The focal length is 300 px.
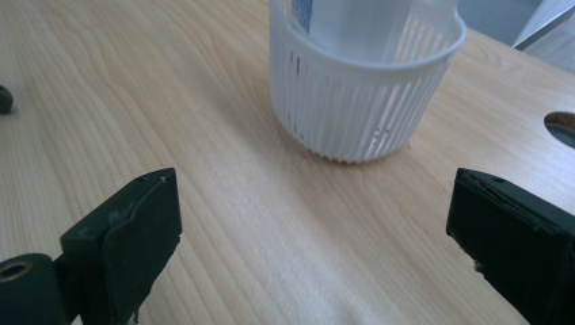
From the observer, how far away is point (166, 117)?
0.248 metres

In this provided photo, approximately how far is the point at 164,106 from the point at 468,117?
0.869 ft

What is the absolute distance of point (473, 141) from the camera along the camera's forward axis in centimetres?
23.7

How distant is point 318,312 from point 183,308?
2.85 inches

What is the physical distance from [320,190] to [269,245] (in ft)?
0.174

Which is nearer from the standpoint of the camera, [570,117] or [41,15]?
[570,117]

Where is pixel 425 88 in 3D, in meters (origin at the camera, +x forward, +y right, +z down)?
(0.165, 0.078, -0.041)

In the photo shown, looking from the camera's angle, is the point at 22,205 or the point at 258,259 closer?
the point at 258,259

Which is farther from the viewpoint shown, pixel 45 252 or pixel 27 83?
pixel 27 83

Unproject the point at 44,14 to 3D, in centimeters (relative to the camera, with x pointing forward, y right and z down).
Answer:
(35.6, -29.5, -18.0)

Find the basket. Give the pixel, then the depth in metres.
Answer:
[353, 102], 0.164 metres

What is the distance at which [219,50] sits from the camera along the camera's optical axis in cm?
31.2

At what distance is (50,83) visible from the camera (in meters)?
0.275

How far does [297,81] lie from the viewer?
17.8 centimetres

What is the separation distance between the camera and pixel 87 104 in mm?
256

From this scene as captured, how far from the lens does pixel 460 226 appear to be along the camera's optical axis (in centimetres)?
8.6

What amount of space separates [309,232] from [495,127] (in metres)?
0.189

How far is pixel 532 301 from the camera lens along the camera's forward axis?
0.216 ft

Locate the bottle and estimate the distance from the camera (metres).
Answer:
(360, 20), 0.144 metres
